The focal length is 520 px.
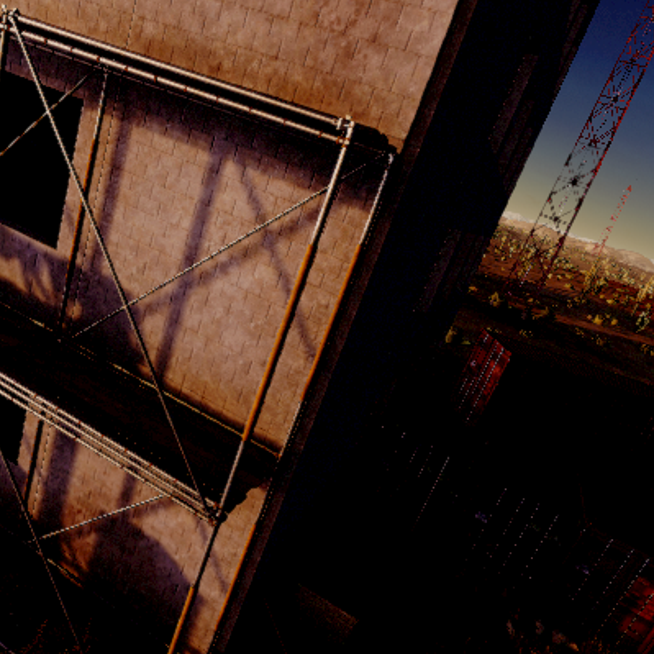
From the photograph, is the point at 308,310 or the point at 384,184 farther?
the point at 308,310

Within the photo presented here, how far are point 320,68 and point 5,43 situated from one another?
3.35 metres

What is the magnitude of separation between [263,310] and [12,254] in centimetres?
453

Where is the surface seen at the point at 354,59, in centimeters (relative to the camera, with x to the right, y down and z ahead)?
(28, -295, 603)

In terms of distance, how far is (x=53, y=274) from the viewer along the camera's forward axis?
797cm

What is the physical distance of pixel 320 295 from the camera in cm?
654

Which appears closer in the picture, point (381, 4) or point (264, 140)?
point (381, 4)

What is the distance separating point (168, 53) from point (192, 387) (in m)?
4.40

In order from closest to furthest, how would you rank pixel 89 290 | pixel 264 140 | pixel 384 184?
pixel 384 184 → pixel 264 140 → pixel 89 290

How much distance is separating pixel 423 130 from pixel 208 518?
4.86m

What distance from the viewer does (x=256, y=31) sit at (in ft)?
20.9

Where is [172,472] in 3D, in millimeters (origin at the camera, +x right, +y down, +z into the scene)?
(-1755, 1658, 5740)

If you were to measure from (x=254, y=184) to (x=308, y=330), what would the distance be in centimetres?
195

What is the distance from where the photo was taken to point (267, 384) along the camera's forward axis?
16.3ft

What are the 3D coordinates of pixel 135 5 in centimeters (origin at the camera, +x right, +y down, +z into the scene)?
(-250, -411, 686)

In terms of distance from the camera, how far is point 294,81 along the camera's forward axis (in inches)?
248

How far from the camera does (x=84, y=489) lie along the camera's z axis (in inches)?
331

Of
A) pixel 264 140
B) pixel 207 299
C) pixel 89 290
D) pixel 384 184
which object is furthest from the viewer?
pixel 89 290

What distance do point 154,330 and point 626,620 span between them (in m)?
12.7

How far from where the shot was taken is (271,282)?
6743mm

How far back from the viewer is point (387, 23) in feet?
19.2

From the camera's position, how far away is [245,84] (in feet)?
21.3
